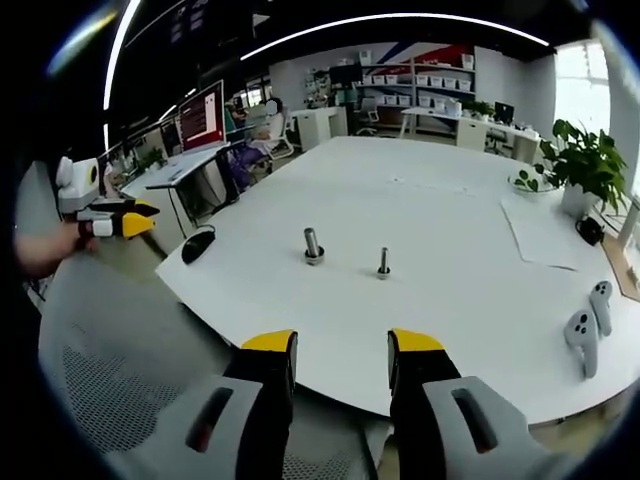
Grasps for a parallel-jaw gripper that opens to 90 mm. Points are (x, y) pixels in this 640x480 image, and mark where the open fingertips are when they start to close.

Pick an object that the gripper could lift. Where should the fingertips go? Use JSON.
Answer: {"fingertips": [[372, 256], [396, 271]]}

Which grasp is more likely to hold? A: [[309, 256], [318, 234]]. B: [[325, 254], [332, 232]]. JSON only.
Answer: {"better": "A", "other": "misses"}

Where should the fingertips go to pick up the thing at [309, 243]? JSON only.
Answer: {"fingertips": [[298, 249], [326, 241]]}

